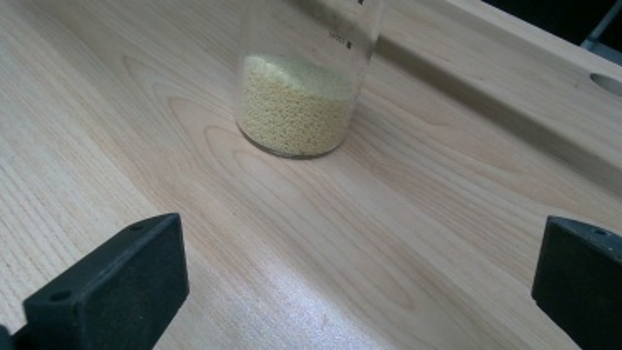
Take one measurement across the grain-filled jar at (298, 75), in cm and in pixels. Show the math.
Real size: about 5.3 cm
Edge pixels: (240, 71), (361, 81)
Size in the image = sqrt((361 - 240)^2 + (81 - 71)^2) = 121 px
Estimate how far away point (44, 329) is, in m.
0.054
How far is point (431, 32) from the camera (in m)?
0.340
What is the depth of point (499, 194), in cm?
19.1
